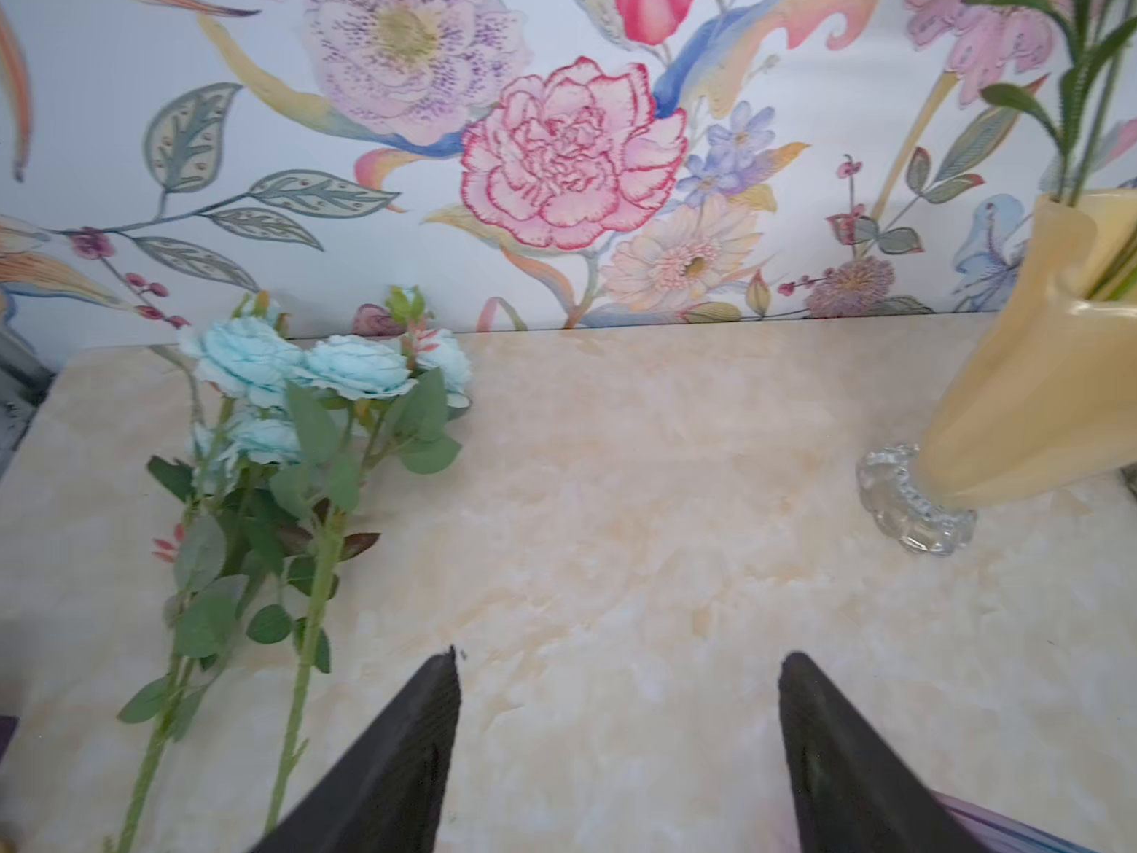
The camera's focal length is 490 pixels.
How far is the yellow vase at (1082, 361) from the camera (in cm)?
23.0
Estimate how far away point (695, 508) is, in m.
0.377
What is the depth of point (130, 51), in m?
0.256
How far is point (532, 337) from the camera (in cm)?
44.7
